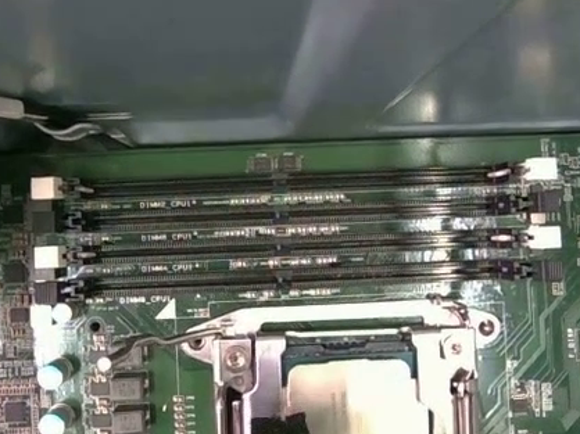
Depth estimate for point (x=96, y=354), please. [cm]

Maybe 17.0 cm.

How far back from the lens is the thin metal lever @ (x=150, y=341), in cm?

Close to 17.1 cm.

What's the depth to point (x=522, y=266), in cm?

17.2 cm.

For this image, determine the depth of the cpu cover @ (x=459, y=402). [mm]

Maybe 176 mm.

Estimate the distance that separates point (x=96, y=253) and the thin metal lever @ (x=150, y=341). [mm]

That's roughly 33 mm.

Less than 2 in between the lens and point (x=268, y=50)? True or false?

False

